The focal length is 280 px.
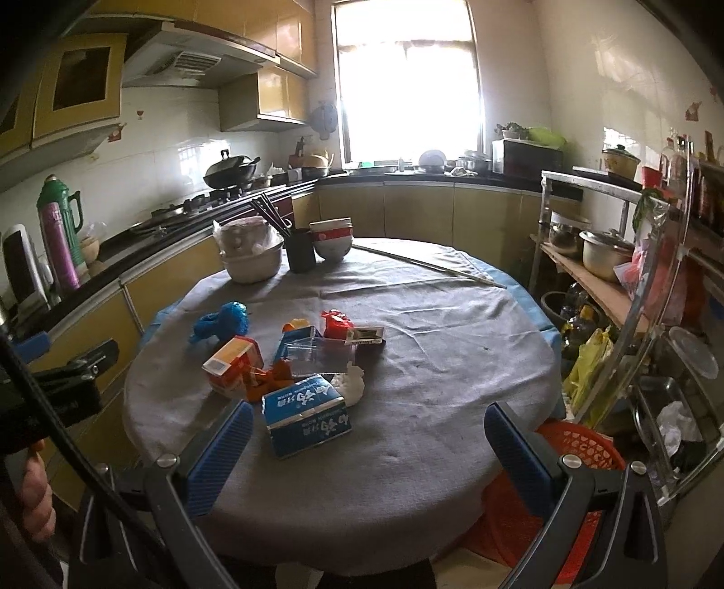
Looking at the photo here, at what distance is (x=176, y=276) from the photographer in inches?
27.60

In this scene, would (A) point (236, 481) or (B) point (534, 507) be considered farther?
(A) point (236, 481)

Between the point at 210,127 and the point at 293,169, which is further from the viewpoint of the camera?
the point at 293,169

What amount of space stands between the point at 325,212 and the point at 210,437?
1817mm

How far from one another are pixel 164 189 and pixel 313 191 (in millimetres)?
918

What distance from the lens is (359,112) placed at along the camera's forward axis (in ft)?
5.972

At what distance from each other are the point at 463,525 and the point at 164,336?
2.034 ft

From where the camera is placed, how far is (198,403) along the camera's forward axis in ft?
1.100

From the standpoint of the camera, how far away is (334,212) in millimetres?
1713

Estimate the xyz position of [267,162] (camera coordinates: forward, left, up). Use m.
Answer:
(1.906, 0.808, 1.277)

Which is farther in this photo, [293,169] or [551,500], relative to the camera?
[293,169]

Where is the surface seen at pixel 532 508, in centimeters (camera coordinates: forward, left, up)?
(6.1, -5.2, -5.9)

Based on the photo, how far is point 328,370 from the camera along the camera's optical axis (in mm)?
344

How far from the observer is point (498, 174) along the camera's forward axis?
153.2cm

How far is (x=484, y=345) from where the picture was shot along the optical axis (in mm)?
412

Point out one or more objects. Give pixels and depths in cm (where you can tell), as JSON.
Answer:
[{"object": "red mesh basket", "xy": [576, 449]}, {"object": "round table", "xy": [429, 363], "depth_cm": 38.8}, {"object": "metal shelf rack", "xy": [634, 319]}, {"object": "orange-and-white carton", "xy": [231, 363], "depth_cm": 33.9}, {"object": "clear plastic box", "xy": [320, 354]}, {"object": "blue crumpled bag", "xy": [223, 320], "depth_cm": 43.0}]

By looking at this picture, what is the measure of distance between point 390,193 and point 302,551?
172.7 centimetres

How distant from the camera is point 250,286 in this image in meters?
0.655
